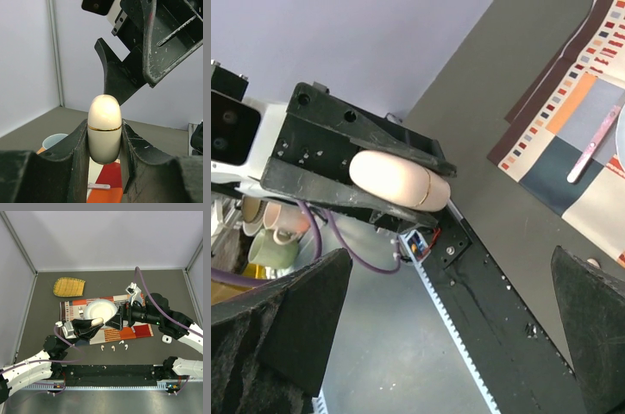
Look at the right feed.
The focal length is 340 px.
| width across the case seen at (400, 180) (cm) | 2.4 |
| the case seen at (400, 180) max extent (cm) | 5.6 |
